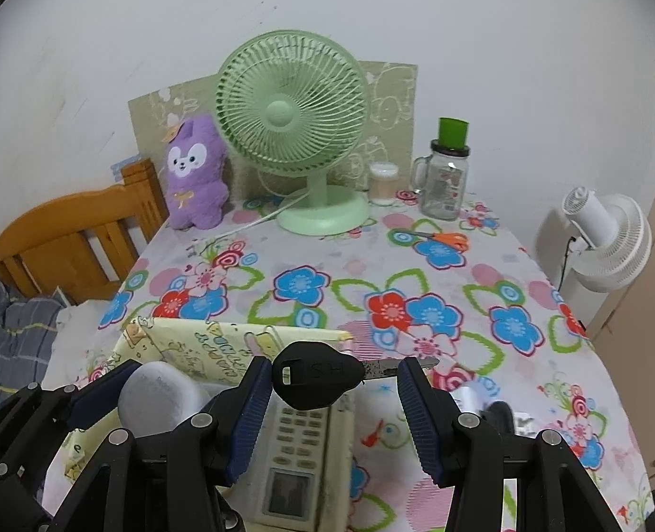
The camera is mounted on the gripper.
What distance is the spot at (162, 392) from the camera at in cm? Leave out the unit.
11.2
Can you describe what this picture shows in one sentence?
Black gripper fingers hold a black-headed key in front of a table with a floral cover, on which sit a green fan, a purple plush toy and a glass jar with a green lid.
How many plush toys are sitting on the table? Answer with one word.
One
How much is the distance from the purple plush at (195, 169) to the green lid at (453, 133) in cm? Leave out the unit.
45.2
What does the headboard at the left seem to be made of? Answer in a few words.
Varnished wood
